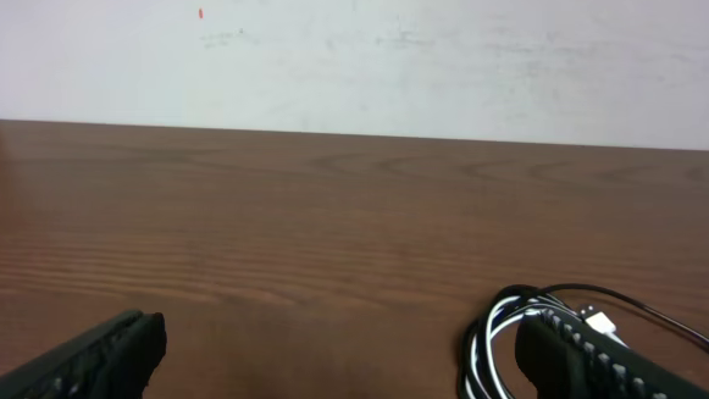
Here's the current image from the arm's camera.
Please tell me the depth of the point at (289, 250) as seen from the camera.
[A] 97 millimetres
[B] 191 millimetres
[C] 738 millimetres
[D] 375 millimetres
D
Please tell me the depth of the point at (681, 273) as seen from the camera.
[A] 1398 millimetres
[B] 2673 millimetres
[C] 731 millimetres
[D] 382 millimetres
D
Please tell me the depth of the point at (62, 237) as seen from the camera.
[A] 236 millimetres
[B] 370 millimetres
B
Please tell me the depth of the point at (295, 172) as seen from the camera.
[A] 340 millimetres
[B] 502 millimetres
B
Please tell me the depth of the point at (101, 28) as seen from the camera.
[A] 747 millimetres
[B] 527 millimetres
B
